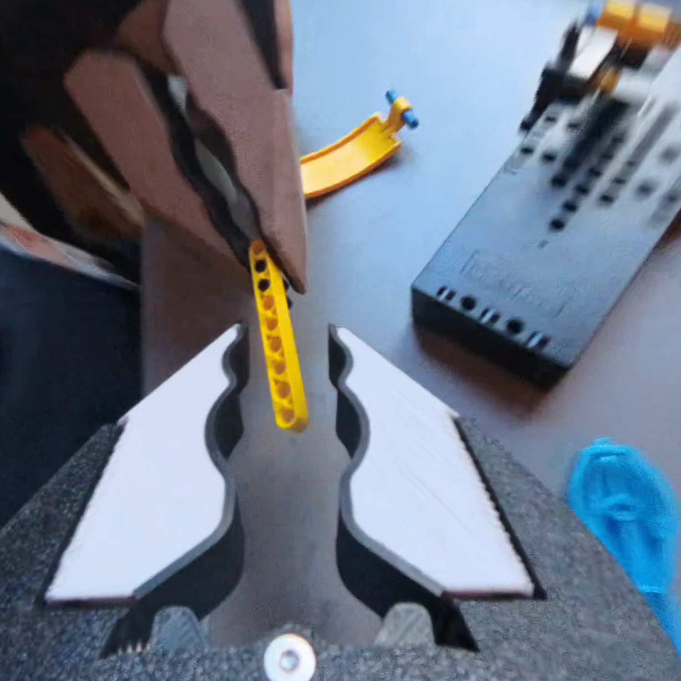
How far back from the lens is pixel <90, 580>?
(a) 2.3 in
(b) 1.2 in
a
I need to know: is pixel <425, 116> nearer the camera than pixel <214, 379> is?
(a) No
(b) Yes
a
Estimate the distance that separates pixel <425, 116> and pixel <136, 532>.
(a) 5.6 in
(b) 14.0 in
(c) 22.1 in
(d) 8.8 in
d
